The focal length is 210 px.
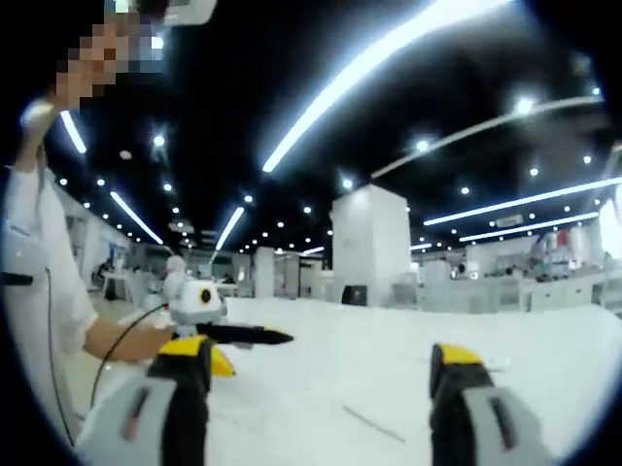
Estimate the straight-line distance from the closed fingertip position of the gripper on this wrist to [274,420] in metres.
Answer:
0.17

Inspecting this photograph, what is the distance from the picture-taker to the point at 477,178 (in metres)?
2.89

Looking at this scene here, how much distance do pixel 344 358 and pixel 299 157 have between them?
295.5cm

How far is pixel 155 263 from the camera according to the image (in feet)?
14.59

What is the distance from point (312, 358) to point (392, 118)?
2.65m

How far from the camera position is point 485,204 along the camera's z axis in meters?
3.73

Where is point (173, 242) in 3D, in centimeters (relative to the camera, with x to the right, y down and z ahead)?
(-440.9, -24.9, 504.6)

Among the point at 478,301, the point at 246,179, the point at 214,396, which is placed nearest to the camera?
the point at 214,396

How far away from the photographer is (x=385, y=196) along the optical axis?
3.26 metres

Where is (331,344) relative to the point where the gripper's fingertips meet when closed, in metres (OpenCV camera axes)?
(0.023, 0.196, 0.380)

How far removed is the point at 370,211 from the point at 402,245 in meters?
0.82

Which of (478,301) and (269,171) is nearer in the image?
(478,301)

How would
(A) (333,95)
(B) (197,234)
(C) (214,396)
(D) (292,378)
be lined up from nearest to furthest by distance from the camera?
1. (C) (214,396)
2. (D) (292,378)
3. (A) (333,95)
4. (B) (197,234)

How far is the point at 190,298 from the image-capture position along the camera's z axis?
0.23 m

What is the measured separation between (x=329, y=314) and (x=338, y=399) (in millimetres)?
804

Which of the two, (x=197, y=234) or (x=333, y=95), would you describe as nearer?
(x=333, y=95)

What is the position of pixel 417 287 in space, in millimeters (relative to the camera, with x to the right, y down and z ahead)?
(1293, 495, 2450)

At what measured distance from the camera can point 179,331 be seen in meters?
0.23

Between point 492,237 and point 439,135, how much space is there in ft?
13.07

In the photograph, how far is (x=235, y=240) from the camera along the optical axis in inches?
217.37

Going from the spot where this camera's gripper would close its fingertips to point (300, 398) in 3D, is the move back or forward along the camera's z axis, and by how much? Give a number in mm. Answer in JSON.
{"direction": "forward", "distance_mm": 105}

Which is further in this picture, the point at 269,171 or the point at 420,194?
the point at 420,194

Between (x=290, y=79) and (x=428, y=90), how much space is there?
1.51 m

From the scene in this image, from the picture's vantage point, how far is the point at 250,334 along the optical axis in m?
0.27

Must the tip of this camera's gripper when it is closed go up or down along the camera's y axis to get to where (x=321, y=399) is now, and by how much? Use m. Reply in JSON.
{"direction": "down", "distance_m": 0.155}

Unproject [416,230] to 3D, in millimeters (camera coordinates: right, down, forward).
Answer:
(2553, -522, 4940)

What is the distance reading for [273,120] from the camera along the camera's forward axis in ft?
6.86
